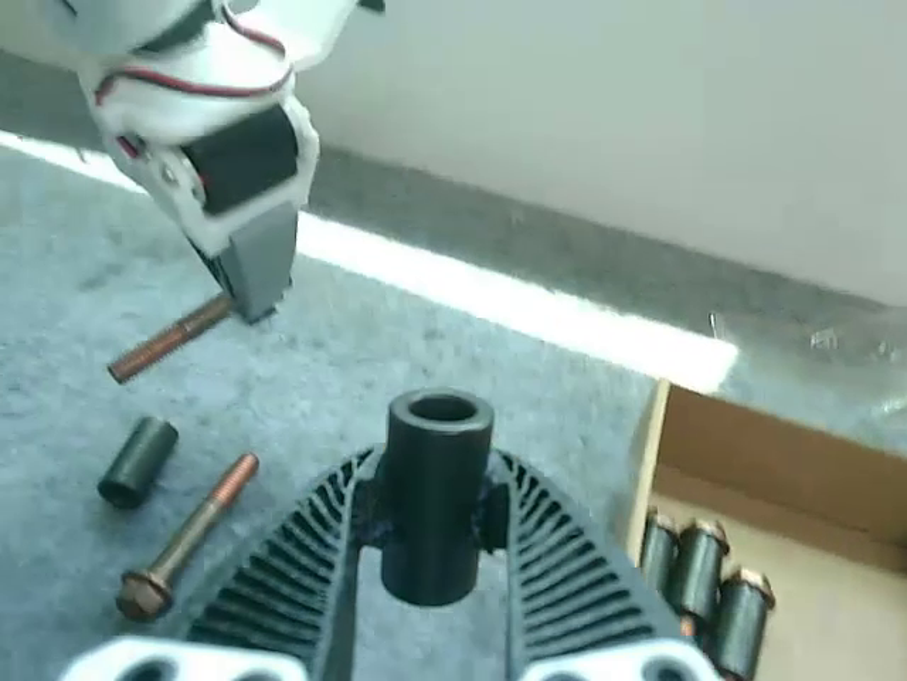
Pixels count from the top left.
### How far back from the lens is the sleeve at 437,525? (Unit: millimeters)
114 mm.

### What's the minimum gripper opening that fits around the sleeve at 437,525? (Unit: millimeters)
20 mm.

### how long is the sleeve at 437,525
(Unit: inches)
1.6 in.

